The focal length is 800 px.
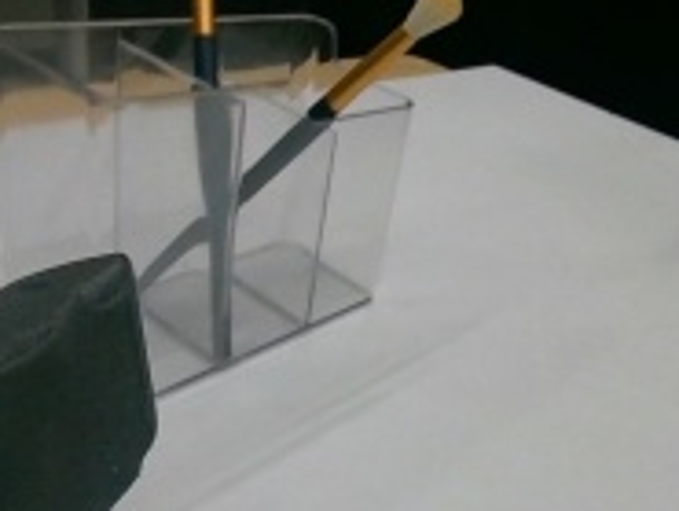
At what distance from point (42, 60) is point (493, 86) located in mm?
494

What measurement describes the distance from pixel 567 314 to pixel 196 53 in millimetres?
191

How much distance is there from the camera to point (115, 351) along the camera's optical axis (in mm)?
86

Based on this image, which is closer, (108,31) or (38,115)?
(38,115)

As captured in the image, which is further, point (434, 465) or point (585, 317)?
point (585, 317)

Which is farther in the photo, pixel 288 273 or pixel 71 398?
pixel 288 273

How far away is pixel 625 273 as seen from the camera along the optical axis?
40.4 cm

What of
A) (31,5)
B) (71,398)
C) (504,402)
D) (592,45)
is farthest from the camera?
(31,5)

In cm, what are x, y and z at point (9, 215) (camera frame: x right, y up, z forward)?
(-9.9, 1.2, 26.7)

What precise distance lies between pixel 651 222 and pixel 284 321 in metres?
0.280

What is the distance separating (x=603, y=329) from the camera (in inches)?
13.73

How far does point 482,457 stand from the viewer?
262 millimetres

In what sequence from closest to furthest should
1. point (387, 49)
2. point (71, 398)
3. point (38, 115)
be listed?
point (71, 398), point (38, 115), point (387, 49)

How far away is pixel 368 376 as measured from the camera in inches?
11.57

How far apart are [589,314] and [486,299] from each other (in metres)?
0.050

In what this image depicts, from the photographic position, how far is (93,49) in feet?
0.873

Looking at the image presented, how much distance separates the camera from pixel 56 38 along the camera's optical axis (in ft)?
0.846

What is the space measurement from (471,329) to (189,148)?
0.150m

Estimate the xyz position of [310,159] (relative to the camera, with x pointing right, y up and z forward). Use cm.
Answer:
(-0.8, 3.1, 27.4)

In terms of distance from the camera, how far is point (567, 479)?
0.257 meters

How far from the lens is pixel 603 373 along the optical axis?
318mm

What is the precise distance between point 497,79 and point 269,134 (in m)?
0.505

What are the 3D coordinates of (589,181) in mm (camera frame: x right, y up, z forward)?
(167, 50, 519)
